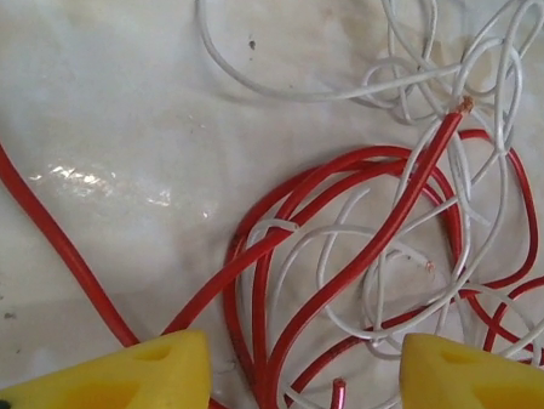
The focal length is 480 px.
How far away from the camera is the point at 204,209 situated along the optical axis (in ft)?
0.391

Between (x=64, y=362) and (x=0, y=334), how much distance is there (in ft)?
0.047

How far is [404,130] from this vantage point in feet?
0.506

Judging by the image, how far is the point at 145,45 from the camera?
0.107 metres

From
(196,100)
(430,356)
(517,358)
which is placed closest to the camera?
(430,356)

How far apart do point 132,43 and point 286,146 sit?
0.154 feet

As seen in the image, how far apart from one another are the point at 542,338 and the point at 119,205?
0.668ft

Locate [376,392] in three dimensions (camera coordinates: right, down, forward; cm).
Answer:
(3.5, 6.2, 15.9)

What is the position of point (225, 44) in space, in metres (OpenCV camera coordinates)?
(-0.011, -0.040, 0.118)

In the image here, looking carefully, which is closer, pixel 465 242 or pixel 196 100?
pixel 196 100

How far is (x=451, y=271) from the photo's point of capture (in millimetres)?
175

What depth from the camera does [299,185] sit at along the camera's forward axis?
0.424ft

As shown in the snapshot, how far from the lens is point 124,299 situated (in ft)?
0.364

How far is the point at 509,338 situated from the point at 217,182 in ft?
0.478

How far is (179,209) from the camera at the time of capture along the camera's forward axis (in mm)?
116

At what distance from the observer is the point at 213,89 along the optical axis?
0.385 feet

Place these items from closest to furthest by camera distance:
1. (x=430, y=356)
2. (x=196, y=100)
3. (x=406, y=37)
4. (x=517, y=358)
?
(x=430, y=356) → (x=196, y=100) → (x=406, y=37) → (x=517, y=358)

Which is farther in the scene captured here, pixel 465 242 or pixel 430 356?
pixel 465 242

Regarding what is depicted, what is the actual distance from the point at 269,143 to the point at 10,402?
0.081 m

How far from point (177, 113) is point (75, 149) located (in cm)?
2.4

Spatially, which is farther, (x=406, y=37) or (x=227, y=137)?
(x=406, y=37)

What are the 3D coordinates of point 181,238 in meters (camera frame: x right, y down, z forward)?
(-0.022, 0.008, 0.117)

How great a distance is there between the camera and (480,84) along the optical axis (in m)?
0.174
